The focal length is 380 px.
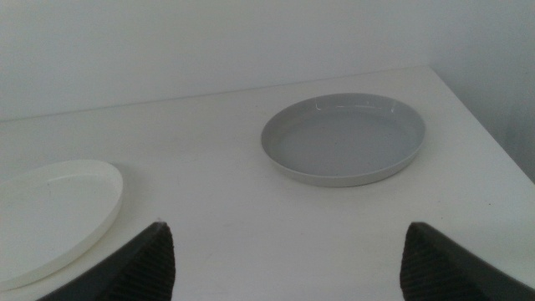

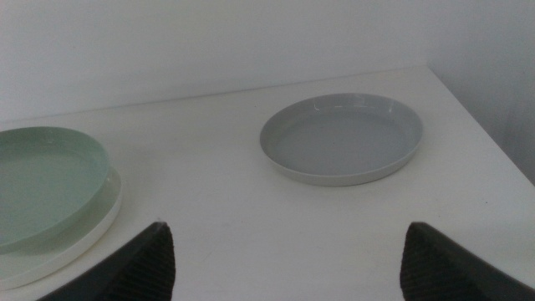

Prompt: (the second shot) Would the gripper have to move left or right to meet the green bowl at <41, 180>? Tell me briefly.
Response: The answer is left.

